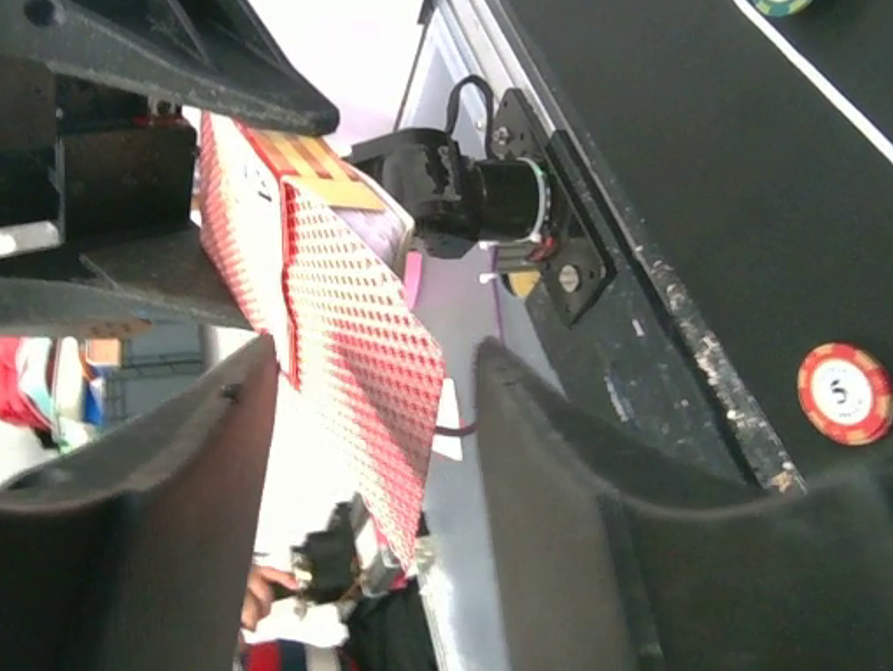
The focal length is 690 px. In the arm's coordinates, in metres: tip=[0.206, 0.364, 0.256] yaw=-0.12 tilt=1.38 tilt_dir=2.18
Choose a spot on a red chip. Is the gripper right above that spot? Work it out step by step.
Red chip: at (848, 403)
Going straight down, the gripper lands at: (373, 348)
Gap right in the picture: about -0.072 m (as if seen from straight overhead; perspective puts the point's pixel right of the landing spot)
Gap up in the picture: about -0.045 m
Picture right, in the arm's axes = (cos(yaw), sin(yaw)) = (cos(-0.12), sin(-0.12)) = (0.993, -0.120)
Picture up, in the arm's axes = (-sin(yaw), cos(yaw)) = (0.120, 0.993)
Move = gap right * picture right + gap up * picture up = -0.072 * (0.993, -0.120) + (-0.045) * (0.120, 0.993) = (-0.077, -0.036) m
Target = tip + move = (0.206, 0.364) + (-0.077, -0.036) = (0.129, 0.328) m
Distance to move = sqrt((-0.077)^2 + (-0.036)^2) = 0.085 m
Lined up (within 0.02 m)? 0.085 >= 0.02, so no
